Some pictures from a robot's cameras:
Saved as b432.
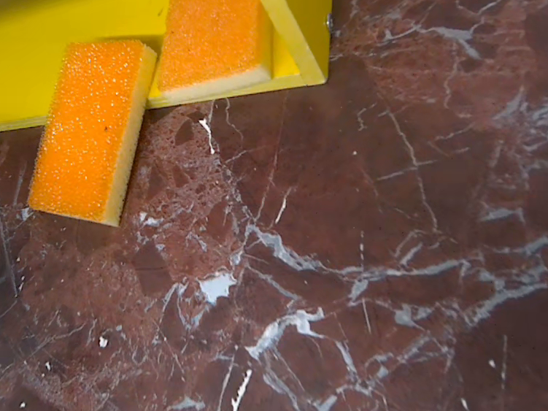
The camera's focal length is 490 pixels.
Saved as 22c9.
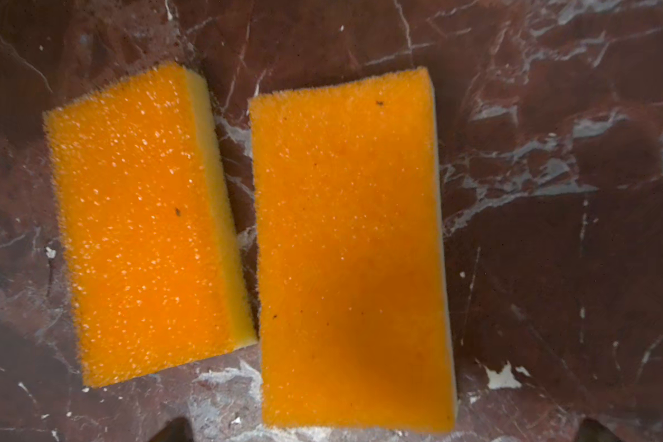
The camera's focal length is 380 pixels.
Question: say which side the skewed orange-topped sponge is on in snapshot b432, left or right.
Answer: left

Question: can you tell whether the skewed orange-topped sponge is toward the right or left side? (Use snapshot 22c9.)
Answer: left

